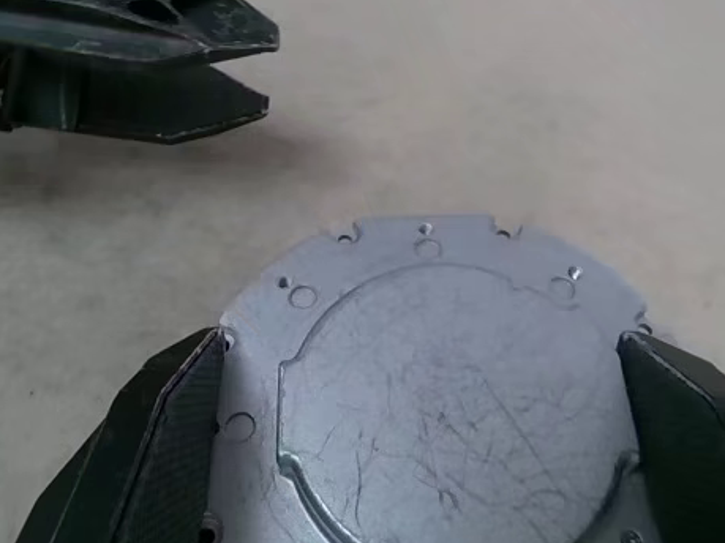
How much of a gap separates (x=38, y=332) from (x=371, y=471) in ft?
0.30

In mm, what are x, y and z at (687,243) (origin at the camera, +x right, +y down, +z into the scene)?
(84, -7, 161)

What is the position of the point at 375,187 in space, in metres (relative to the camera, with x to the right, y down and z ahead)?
(0.003, -0.023, 0.171)

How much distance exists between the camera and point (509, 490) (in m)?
0.09

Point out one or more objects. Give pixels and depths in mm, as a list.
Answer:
- lid [433,426]: 93 mm

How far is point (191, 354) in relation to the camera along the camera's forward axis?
0.303 ft

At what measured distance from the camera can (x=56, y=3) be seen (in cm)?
10.8

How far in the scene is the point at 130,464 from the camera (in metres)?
0.07

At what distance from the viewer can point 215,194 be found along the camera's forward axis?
0.17 m

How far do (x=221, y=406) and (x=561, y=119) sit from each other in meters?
0.14

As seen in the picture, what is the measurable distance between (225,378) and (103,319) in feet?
0.19

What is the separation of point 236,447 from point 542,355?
50 millimetres

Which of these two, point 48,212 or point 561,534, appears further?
point 48,212

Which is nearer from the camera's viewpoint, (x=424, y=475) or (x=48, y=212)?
(x=424, y=475)

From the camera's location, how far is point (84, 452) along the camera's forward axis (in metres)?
0.07

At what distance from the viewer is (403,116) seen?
18.9cm

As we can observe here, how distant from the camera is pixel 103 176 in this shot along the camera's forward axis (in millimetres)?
167

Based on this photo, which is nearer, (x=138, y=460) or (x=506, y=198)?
(x=138, y=460)
